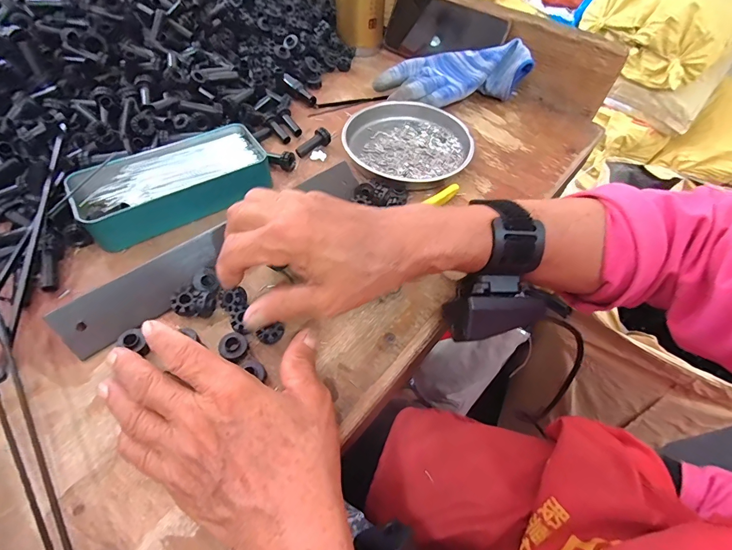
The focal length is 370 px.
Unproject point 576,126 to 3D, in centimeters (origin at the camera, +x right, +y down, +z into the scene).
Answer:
(25.1, -17.7, 44.4)

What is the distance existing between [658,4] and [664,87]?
245mm

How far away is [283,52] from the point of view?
44.1 cm

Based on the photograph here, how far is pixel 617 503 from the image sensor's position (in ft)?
1.029

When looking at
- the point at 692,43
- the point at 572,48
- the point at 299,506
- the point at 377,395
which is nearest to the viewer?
the point at 299,506

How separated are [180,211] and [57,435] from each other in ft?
0.582

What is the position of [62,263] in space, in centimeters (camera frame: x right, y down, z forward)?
(-24.0, -0.9, 29.5)

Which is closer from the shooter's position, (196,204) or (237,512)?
(237,512)

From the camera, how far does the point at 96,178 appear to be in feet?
1.028

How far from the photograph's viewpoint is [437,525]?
0.342 meters

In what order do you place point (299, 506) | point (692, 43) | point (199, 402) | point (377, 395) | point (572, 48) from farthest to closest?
point (692, 43) → point (572, 48) → point (377, 395) → point (199, 402) → point (299, 506)

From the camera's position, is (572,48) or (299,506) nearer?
(299,506)

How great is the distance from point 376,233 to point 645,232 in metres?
0.178

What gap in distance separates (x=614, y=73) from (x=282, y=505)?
1.677 ft

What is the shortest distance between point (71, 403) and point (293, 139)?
0.979 feet

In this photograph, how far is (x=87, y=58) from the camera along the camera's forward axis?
37.8 centimetres

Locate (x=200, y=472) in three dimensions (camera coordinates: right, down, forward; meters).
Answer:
(-0.082, 0.098, 0.186)

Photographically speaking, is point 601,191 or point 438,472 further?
point 438,472

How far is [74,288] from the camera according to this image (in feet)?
0.915

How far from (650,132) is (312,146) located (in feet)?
4.864

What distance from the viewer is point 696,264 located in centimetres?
23.2

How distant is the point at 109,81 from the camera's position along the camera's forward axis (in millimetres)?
347

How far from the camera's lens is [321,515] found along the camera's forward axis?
0.173 metres
